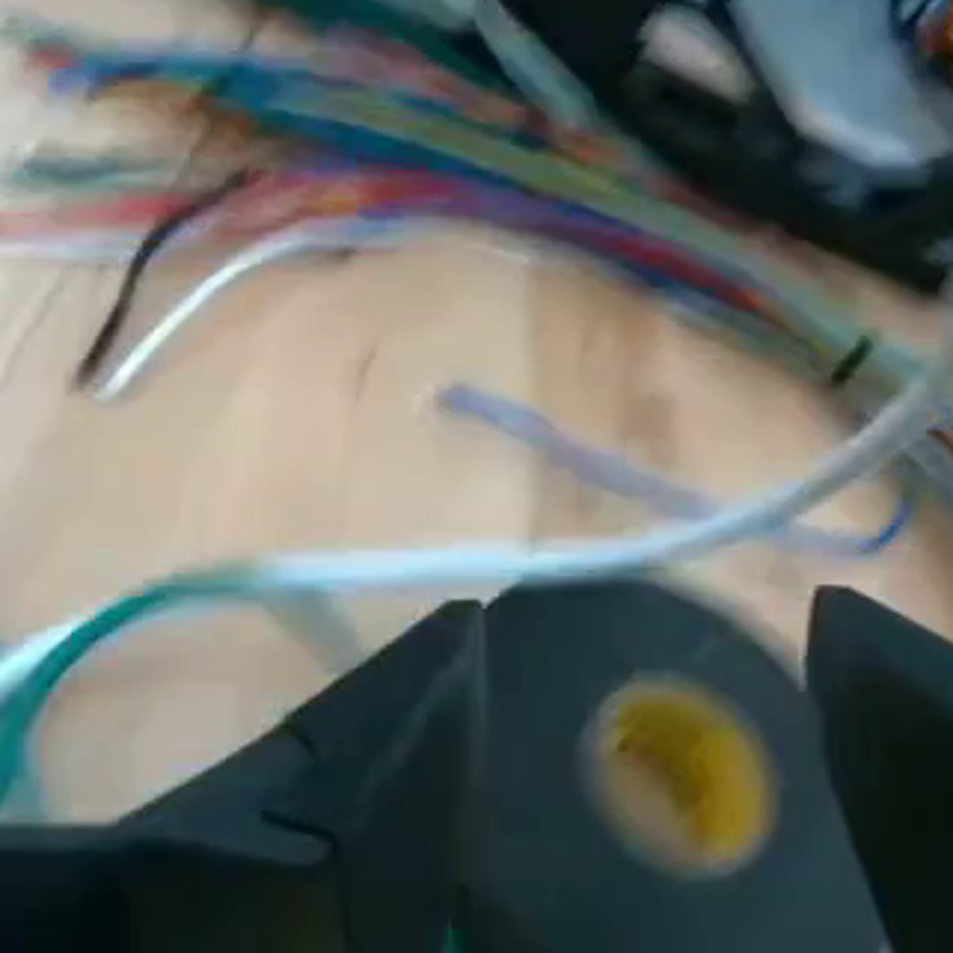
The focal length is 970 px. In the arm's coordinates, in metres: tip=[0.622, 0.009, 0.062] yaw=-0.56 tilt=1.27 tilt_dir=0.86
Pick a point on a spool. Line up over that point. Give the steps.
Spool: at (660, 862)
Going straight down, the gripper lands at: (523, 796)
Error right in the picture ≈ 0.022 m
Error up in the picture ≈ -0.004 m
Picture right, in the arm's axes = (cos(yaw), sin(yaw)) = (cos(-0.56), sin(-0.56)) = (0.847, -0.531)
Picture up, in the arm's axes = (-sin(yaw), cos(yaw)) = (0.531, 0.847)
Move = error right · picture right + error up · picture up = 0.022 · (0.847, -0.531) + (-0.004) · (0.531, 0.847) = (0.017, -0.015) m
Target = tip + move = (0.622, 0.009) + (0.017, -0.015) = (0.639, -0.006) m
Length of the move = √(0.017² + (-0.015)²) = 0.023 m
Lined up already (within 0.02 m)? 0.023 ≥ 0.02, so no
